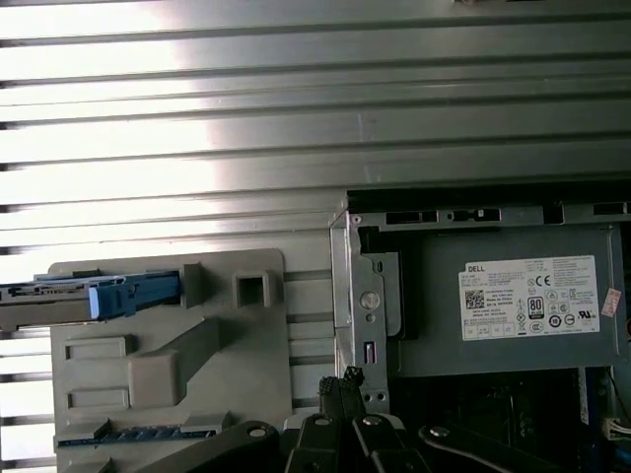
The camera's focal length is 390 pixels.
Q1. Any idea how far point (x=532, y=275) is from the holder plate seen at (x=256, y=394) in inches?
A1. 10.1 inches

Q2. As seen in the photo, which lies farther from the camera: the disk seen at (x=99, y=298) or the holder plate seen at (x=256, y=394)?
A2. the holder plate

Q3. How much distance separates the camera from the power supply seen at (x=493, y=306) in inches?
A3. 8.3 inches

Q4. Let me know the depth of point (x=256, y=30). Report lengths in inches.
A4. 14.6 inches

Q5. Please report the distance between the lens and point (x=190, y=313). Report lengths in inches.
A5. 14.0 inches

